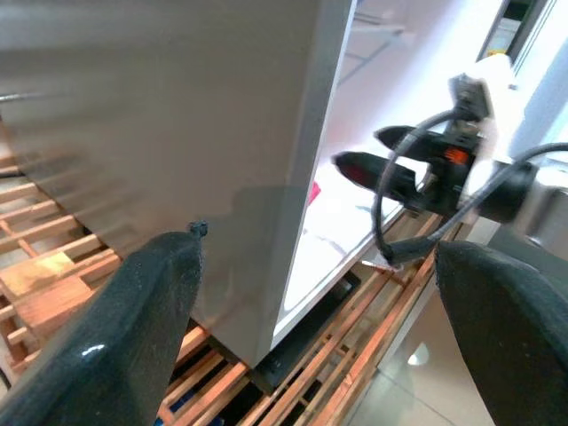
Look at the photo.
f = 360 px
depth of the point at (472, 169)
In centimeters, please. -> Roughly 27.3 centimeters from the viewpoint.
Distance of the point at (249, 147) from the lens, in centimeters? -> 18.9 centimeters from the camera.
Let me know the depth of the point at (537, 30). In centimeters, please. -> About 39.1 centimeters.
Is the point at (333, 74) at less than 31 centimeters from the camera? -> yes
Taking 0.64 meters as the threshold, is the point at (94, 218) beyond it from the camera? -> no
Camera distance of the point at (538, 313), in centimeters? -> It's 6.3 centimeters away.
